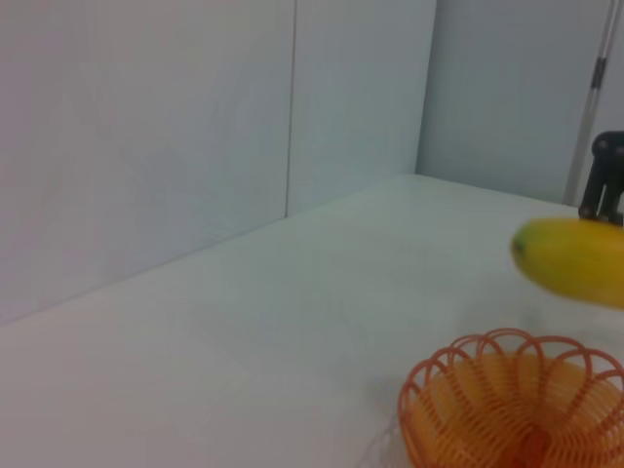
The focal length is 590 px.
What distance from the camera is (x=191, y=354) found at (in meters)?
0.445

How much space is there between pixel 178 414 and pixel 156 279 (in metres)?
0.210

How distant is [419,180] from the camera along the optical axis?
38.65 inches

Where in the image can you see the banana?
(575,258)

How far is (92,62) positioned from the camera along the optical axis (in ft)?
1.551

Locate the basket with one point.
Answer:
[518, 401]

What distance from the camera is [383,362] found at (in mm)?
450

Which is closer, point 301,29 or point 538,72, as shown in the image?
point 301,29

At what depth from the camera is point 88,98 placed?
47.9 centimetres

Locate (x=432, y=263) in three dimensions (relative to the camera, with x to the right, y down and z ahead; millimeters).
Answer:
(137, 29, 644)

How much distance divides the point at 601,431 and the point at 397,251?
0.338 metres

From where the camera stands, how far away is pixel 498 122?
94.7 cm

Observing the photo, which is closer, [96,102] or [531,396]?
[531,396]

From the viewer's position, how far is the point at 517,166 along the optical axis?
3.114 ft

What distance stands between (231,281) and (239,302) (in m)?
0.046

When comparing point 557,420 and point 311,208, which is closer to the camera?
point 557,420

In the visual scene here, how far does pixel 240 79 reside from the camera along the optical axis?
24.24 inches

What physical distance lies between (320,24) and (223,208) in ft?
0.813

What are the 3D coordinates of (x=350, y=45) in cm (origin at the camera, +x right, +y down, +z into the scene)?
(5.8, -24.6, 76.5)
